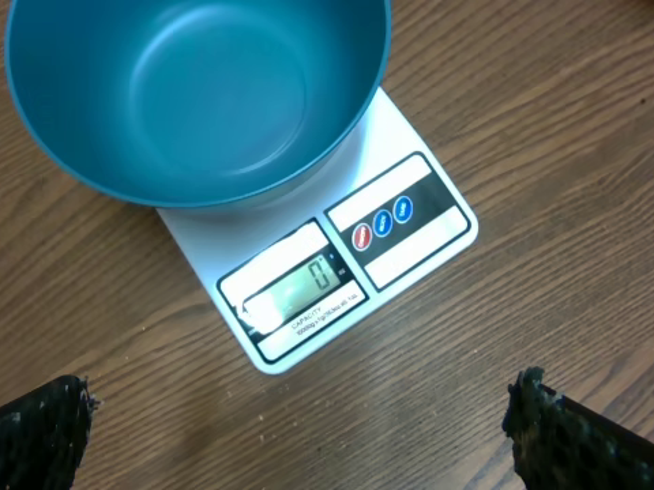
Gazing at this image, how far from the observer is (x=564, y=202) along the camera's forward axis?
0.915 feet

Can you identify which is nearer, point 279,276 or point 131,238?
point 279,276

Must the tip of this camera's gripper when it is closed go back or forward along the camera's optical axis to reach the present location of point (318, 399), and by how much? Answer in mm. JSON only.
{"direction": "forward", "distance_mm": 157}

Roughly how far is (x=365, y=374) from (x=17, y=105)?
216 mm

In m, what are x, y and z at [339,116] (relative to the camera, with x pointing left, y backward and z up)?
(-0.006, -0.221, 0.064)

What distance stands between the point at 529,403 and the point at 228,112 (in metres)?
0.211

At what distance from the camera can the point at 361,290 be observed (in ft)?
0.819

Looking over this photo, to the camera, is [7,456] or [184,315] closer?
[7,456]

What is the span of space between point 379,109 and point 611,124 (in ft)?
0.501

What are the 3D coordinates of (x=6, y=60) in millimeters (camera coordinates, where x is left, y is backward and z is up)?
(135, -178, 78)

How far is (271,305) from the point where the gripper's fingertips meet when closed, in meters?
0.152

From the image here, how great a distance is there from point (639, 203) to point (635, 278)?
47 mm

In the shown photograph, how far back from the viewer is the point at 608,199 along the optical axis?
0.280 m

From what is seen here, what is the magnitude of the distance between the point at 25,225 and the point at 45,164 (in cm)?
4.2

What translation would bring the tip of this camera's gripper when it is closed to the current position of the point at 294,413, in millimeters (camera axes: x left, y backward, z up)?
(13, -156, -62)

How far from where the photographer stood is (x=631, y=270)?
27.0 cm

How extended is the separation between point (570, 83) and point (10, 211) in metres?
0.374

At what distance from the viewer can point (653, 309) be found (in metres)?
0.266

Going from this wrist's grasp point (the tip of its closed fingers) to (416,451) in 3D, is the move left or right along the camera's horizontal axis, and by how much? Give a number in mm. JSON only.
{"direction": "right", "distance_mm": 55}

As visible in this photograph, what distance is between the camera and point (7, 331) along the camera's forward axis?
0.844ft

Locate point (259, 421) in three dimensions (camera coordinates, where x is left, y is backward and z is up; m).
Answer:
(0.039, -0.249, -0.100)

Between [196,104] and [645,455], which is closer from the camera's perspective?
[645,455]

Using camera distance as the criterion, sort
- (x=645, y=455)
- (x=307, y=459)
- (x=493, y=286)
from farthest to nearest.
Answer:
(x=493, y=286), (x=307, y=459), (x=645, y=455)

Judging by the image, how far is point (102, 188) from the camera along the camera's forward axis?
170 mm

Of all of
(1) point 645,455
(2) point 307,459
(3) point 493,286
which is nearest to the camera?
(1) point 645,455

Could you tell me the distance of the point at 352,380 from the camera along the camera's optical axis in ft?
0.837

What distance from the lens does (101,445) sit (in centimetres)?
24.5
